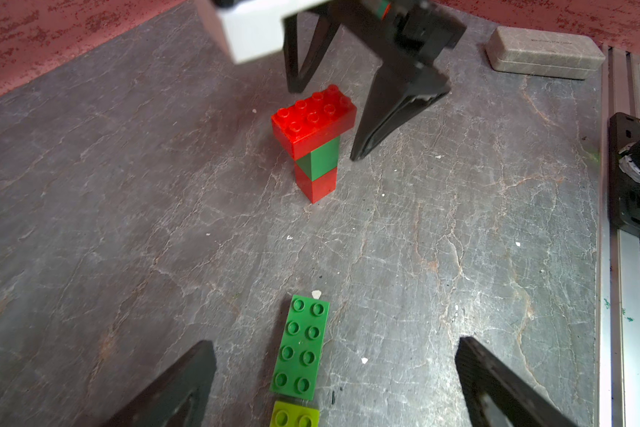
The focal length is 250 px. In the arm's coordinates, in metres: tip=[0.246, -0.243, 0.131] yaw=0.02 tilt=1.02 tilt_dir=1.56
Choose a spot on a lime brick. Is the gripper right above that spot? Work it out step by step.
Lime brick: at (294, 417)
Where the gripper would land: (328, 362)
Offset right in the image ≈ -0.023 m
Offset up in the image ≈ -0.032 m
Image right, in the arm's axes = (cos(yaw), sin(yaw)) = (cos(0.02), sin(0.02)) = (1.000, 0.020)
Image up, in the arm's axes = (-sin(yaw), cos(yaw)) = (-0.020, 1.000)
Move = offset right * image right + offset up * image up = -0.023 * (1.000, 0.020) + (-0.032) * (-0.020, 1.000) = (-0.022, -0.032) m
Target = tip + move = (0.246, -0.243) + (-0.022, -0.032) = (0.224, -0.275) m
Length of the move = sqrt((-0.022)^2 + (-0.032)^2) = 0.039 m
Lined up (within 0.02 m)? 0.039 >= 0.02, so no
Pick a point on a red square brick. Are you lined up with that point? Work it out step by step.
Red square brick: at (316, 185)
Where the gripper would land: (328, 362)
Offset right in the image ≈ -0.014 m
Offset up in the image ≈ 0.143 m
Image right, in the arm's axes = (cos(yaw), sin(yaw)) = (cos(0.02), sin(0.02)) = (1.000, 0.020)
Image up, in the arm's axes = (-sin(yaw), cos(yaw)) = (-0.020, 1.000)
Move = offset right * image right + offset up * image up = -0.014 * (1.000, 0.020) + 0.143 * (-0.020, 1.000) = (-0.017, 0.143) m
Target = tip + move = (0.246, -0.243) + (-0.017, 0.143) = (0.229, -0.100) m
Length of the move = sqrt((-0.017)^2 + 0.143^2) = 0.144 m
Lined up (within 0.02 m)? 0.144 >= 0.02, so no
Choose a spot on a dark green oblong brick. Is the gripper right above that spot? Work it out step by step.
Dark green oblong brick: at (301, 347)
Where the gripper would land: (328, 362)
Offset right in the image ≈ -0.022 m
Offset up in the image ≈ 0.008 m
Image right, in the arm's axes = (cos(yaw), sin(yaw)) = (cos(0.02), sin(0.02)) = (1.000, 0.020)
Image up, in the arm's axes = (-sin(yaw), cos(yaw)) = (-0.020, 1.000)
Move = offset right * image right + offset up * image up = -0.022 * (1.000, 0.020) + 0.008 * (-0.020, 1.000) = (-0.022, 0.008) m
Target = tip + move = (0.246, -0.243) + (-0.022, 0.008) = (0.224, -0.235) m
Length of the move = sqrt((-0.022)^2 + 0.008^2) = 0.023 m
Lined up (within 0.02 m)? 0.023 >= 0.02, so no
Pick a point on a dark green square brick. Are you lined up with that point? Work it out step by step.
Dark green square brick: at (321, 156)
Where the gripper would land: (328, 362)
Offset right in the image ≈ -0.010 m
Offset up in the image ≈ 0.146 m
Image right, in the arm's axes = (cos(yaw), sin(yaw)) = (cos(0.02), sin(0.02)) = (1.000, 0.020)
Image up, in the arm's axes = (-sin(yaw), cos(yaw)) = (-0.020, 1.000)
Move = offset right * image right + offset up * image up = -0.010 * (1.000, 0.020) + 0.146 * (-0.020, 1.000) = (-0.013, 0.146) m
Target = tip + move = (0.246, -0.243) + (-0.013, 0.146) = (0.233, -0.097) m
Length of the move = sqrt((-0.013)^2 + 0.146^2) = 0.147 m
Lined up (within 0.02 m)? 0.147 >= 0.02, so no
